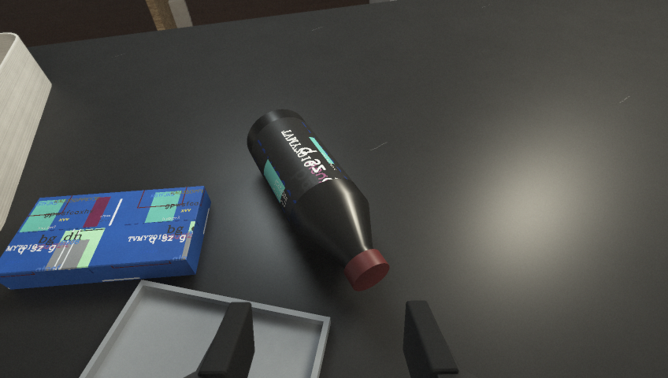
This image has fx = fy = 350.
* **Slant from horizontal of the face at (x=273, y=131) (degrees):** 19
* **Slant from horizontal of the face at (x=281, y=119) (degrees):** 5
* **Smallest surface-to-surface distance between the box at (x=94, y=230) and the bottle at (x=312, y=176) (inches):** 2.0
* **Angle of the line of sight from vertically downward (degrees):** 43
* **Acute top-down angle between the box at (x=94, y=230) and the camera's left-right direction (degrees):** 4
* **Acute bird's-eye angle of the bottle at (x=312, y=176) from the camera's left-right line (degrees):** 62
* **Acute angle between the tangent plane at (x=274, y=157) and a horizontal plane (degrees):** 41
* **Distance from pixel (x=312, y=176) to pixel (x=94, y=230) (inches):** 7.4
